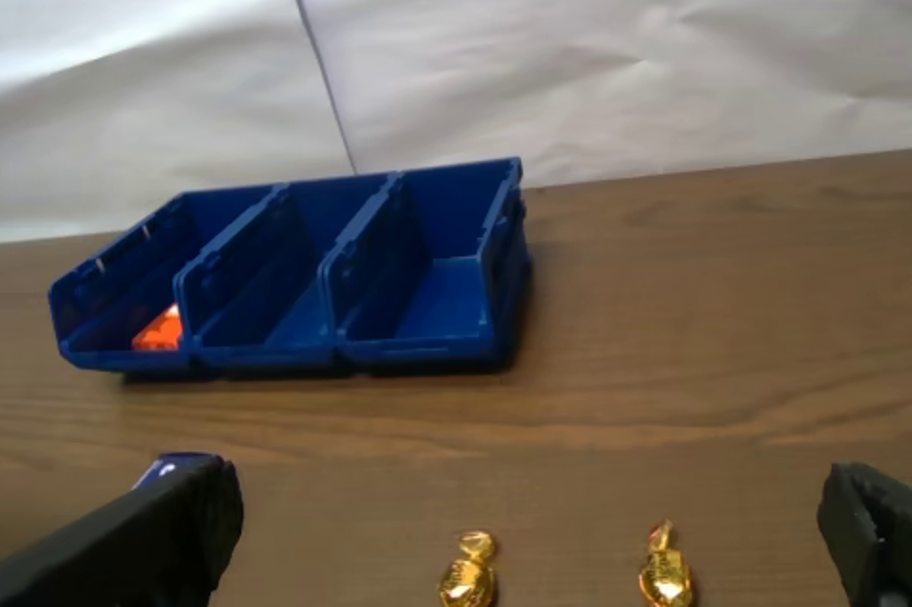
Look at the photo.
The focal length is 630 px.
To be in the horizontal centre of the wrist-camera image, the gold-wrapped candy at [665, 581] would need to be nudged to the left.
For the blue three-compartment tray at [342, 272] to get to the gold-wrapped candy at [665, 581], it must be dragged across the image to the right.
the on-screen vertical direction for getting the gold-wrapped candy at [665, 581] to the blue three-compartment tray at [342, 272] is up
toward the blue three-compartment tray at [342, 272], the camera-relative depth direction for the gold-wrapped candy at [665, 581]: farther
